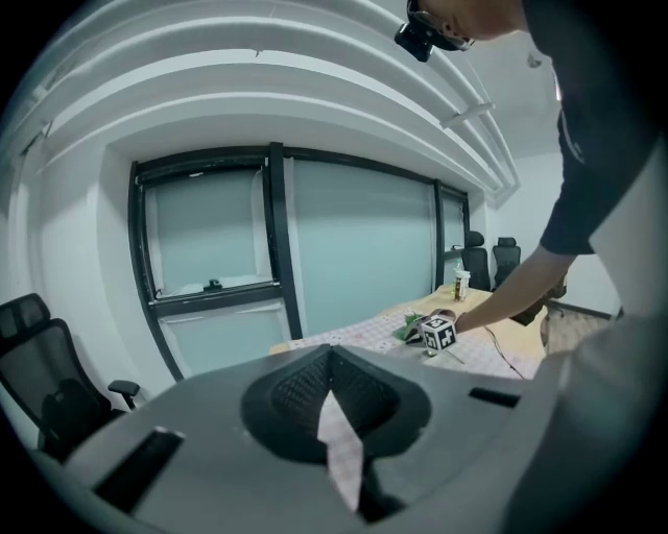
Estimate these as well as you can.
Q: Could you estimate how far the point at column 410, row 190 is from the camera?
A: It's 136.8 cm away.
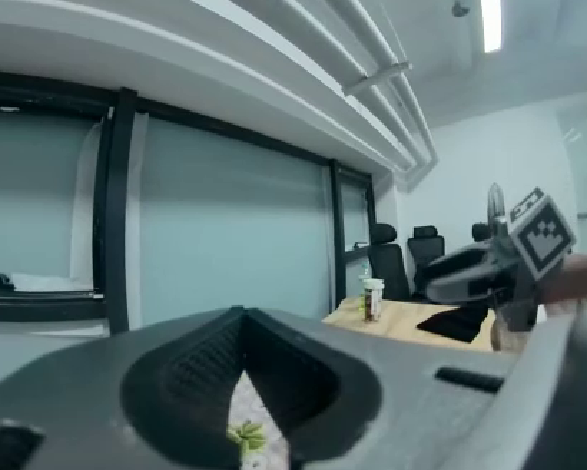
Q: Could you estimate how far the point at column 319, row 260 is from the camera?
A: It's 178.9 cm away.
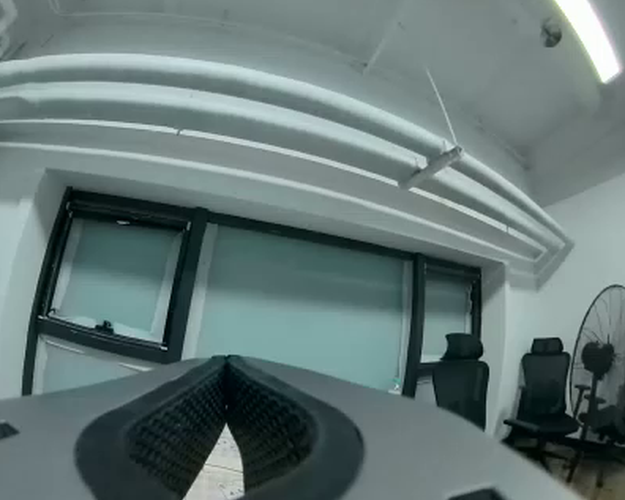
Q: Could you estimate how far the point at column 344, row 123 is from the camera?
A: It's 91.3 cm away.
